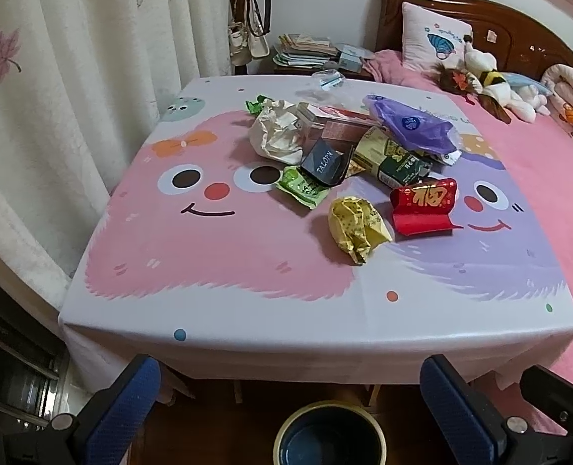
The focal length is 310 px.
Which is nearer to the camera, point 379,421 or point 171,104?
point 171,104

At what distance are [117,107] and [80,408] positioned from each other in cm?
62.4

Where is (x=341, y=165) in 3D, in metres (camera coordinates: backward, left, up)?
(-0.390, -0.070, 0.087)

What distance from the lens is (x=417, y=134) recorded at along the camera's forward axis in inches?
15.34

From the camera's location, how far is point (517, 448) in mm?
46

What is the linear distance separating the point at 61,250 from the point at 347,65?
1.288 meters

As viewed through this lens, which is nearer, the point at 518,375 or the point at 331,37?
the point at 518,375

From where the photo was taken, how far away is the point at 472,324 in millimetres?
274

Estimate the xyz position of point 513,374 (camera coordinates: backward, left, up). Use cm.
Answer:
(-34.9, -35.8, -20.8)

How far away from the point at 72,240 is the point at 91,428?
0.418 meters

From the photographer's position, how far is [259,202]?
38.5 centimetres

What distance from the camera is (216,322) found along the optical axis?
0.912 ft

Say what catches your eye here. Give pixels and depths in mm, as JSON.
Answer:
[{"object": "yellow wrapper", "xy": [356, 227], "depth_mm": 309}, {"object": "purple bag", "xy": [410, 124], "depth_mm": 386}, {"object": "green packet", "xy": [301, 187], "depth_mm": 380}, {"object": "black box", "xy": [324, 164], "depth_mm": 392}, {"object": "bin", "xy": [330, 450], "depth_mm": 686}, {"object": "red envelope", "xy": [423, 206], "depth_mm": 354}]

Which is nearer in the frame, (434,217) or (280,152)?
(434,217)

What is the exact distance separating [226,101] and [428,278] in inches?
19.79

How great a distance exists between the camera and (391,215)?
0.373 meters

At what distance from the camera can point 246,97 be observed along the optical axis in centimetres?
60.2

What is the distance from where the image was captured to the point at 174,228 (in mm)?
357
